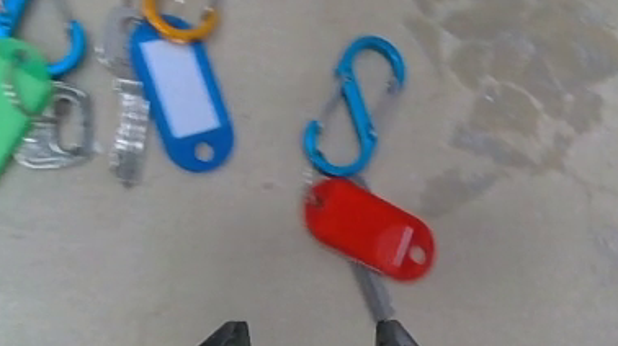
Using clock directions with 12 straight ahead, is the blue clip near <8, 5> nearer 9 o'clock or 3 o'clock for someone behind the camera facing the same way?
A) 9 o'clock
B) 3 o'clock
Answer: A)
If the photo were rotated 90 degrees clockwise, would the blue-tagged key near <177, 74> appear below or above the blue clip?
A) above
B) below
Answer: B)
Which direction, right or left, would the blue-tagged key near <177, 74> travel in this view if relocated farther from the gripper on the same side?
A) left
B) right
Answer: A)
